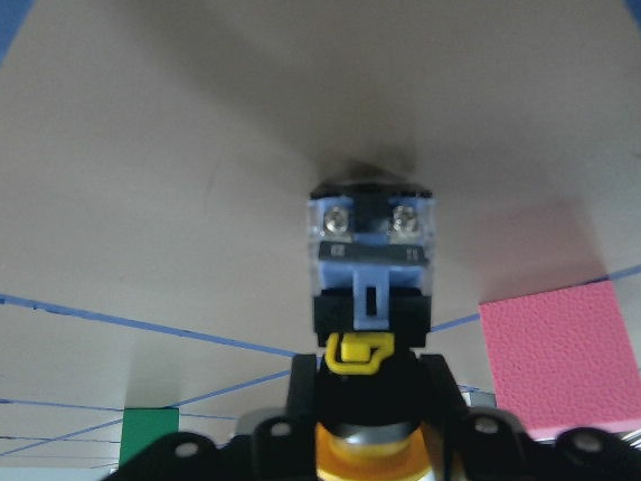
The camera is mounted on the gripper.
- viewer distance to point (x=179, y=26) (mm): 100
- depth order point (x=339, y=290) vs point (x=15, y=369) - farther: point (x=15, y=369)
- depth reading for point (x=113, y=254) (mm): 187
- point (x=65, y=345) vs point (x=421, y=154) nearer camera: point (x=421, y=154)
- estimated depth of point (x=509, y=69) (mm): 113
